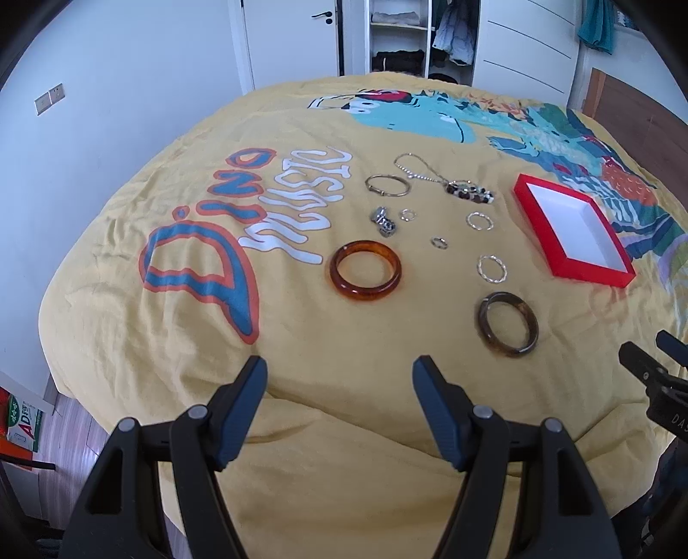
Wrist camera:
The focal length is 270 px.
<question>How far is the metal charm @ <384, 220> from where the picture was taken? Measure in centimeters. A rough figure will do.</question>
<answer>33 cm</answer>
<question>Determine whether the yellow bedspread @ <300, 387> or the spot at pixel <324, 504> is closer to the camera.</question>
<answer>The spot at pixel <324, 504></answer>
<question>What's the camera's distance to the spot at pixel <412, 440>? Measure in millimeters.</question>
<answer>181 mm</answer>
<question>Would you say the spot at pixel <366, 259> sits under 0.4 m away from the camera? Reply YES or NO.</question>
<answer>YES</answer>
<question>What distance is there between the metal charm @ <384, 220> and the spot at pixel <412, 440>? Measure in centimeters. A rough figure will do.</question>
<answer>25 cm</answer>
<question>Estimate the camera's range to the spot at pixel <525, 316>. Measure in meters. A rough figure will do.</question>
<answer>0.24 m</answer>
